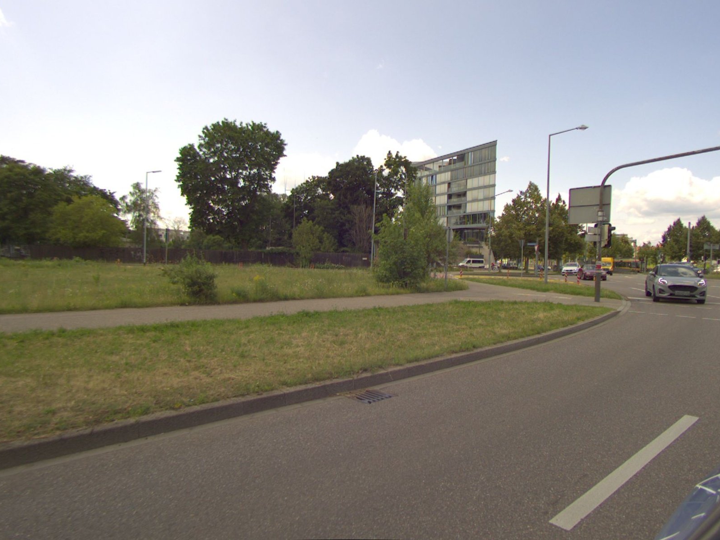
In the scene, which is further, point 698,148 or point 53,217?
point 53,217

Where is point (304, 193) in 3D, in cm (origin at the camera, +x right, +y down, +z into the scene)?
(-847, -1112, 6757)

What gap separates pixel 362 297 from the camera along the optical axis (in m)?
15.6

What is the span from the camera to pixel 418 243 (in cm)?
1987

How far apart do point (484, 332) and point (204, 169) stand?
63.4m

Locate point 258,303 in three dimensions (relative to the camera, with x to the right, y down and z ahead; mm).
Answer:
(-2923, 939, 12775)

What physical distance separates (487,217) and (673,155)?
155 ft

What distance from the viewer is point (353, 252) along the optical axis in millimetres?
56718

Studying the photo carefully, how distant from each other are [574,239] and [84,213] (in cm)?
6934

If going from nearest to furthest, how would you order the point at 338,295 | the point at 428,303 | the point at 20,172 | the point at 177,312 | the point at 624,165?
the point at 177,312
the point at 428,303
the point at 338,295
the point at 624,165
the point at 20,172

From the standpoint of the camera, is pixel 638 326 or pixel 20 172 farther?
pixel 20 172

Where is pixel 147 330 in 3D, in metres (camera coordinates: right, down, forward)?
(-3.89, 1.07, 8.11)

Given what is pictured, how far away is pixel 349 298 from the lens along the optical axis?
15079 mm

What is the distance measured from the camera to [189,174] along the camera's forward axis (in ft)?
197

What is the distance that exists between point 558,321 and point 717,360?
355 cm

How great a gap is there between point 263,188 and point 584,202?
2004 inches

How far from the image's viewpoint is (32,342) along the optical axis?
684cm

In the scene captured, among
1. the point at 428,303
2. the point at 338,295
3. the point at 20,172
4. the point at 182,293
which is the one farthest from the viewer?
the point at 20,172

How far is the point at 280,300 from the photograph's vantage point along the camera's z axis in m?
13.8

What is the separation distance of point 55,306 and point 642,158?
19.8 m

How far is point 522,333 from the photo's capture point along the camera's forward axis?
8.86 m

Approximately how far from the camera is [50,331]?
7455 millimetres

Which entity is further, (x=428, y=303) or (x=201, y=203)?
(x=201, y=203)
